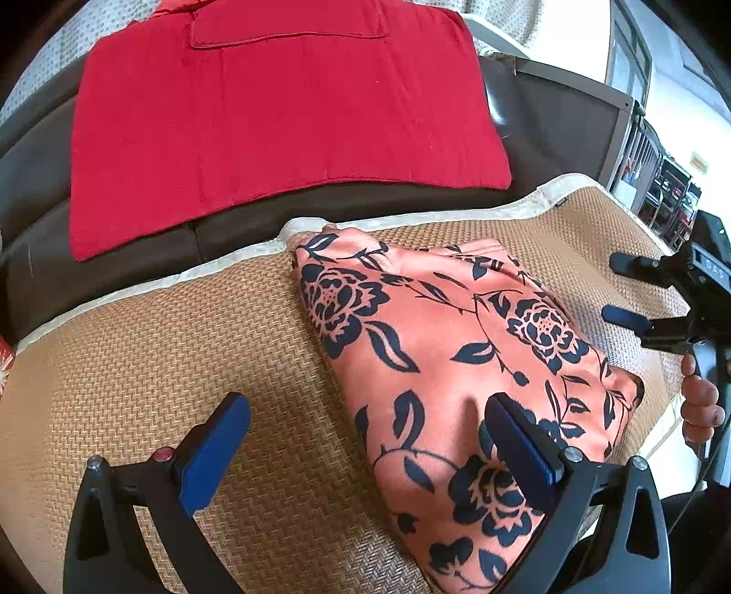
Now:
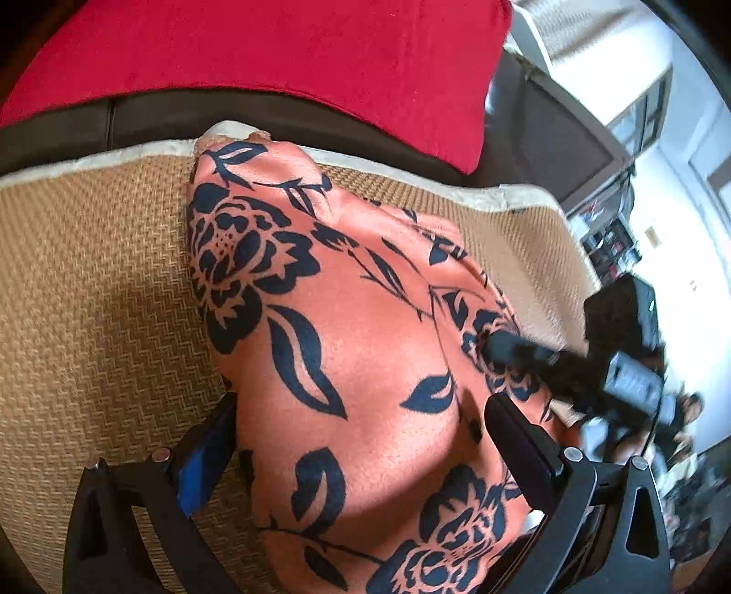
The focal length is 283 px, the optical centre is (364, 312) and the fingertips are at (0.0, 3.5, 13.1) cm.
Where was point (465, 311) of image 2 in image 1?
[508, 304]
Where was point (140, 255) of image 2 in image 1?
[265, 328]
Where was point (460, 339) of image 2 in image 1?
[506, 324]
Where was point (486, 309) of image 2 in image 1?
[525, 299]
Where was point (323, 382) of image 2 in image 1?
[403, 356]
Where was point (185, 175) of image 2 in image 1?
[279, 267]
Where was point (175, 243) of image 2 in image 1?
[289, 315]
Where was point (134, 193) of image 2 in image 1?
[245, 289]
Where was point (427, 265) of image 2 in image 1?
[472, 280]
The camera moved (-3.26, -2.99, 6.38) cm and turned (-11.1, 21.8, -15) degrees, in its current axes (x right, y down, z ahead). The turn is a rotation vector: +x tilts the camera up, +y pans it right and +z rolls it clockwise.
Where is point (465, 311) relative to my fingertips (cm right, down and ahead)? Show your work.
Match in image 1: (508, 304)
Lens distortion: too large to triangulate
Depth by eye ≈ 17.0 cm
Right of the camera ≈ 6.4 cm
Down from the camera ≈ 0.0 cm
From the fingertips = (right, down, depth) - fingertips = (6.4, 0.0, 17.0) - (0.0, 3.5, 13.1) = (6.4, -3.5, 3.9) cm
Between the fingers? no
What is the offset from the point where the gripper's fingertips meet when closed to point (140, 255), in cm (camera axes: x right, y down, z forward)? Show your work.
Match in image 1: (265, 328)
Lens distortion: too large to triangulate
Depth by eye ≈ 13.7 cm
Right of the camera ≈ -14.3 cm
Down from the camera ≈ -3.7 cm
From the fingertips = (right, down, depth) - fingertips = (-14.3, -3.7, 13.7) - (0.0, 3.5, 13.1) = (-14.3, -7.2, 0.6) cm
Between the fingers? no
